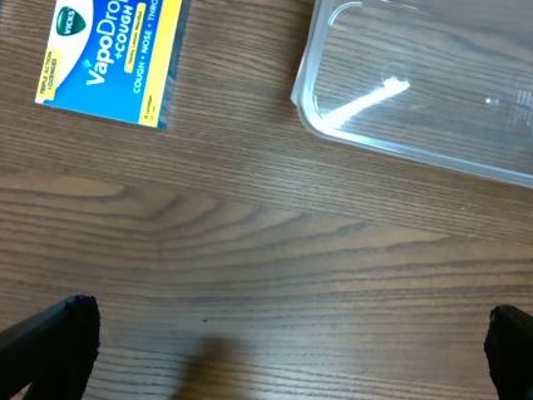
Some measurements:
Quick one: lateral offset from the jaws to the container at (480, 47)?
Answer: Maybe 0.152 m to the right.
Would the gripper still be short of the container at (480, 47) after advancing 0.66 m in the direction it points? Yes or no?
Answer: No
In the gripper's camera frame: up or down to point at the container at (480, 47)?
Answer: The answer is up.
